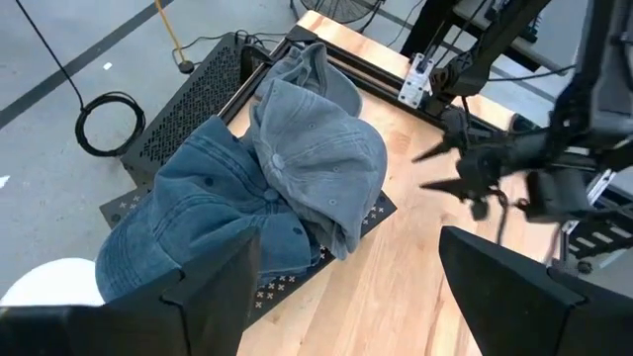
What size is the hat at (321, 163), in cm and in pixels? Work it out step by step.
Real size: about 17.1 cm
Edges: (254, 104), (370, 206)
Size in pixels = sqrt((370 - 254)^2 + (206 - 104)^2) = 154 px
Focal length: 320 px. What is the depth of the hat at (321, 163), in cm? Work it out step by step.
Depth = focal length * real size / size in pixels = 320 * 17.1 / 154 = 35.5 cm
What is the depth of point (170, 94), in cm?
165.1
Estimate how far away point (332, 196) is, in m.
0.331
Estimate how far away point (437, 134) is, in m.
0.738
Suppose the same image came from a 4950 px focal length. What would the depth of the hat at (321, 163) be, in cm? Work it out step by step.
Depth = focal length * real size / size in pixels = 4950 * 17.1 / 154 = 549.6 cm
